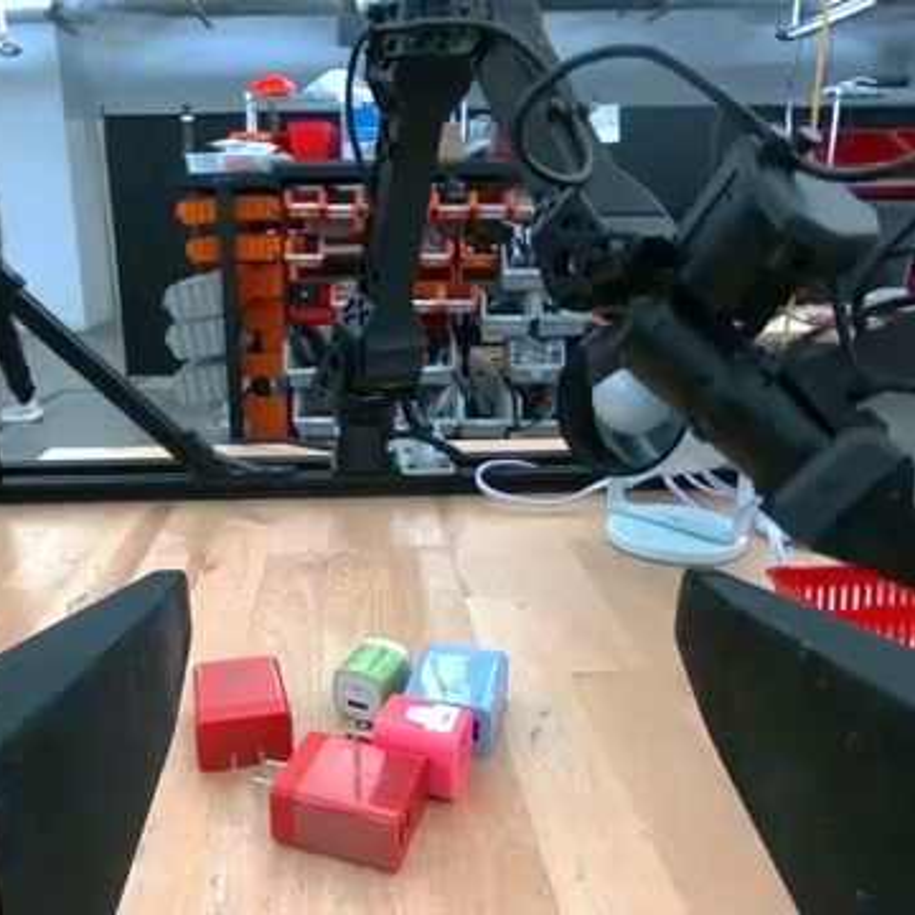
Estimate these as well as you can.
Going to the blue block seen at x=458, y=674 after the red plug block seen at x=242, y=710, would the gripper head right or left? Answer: right
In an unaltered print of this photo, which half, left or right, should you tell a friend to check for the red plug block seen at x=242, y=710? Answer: left
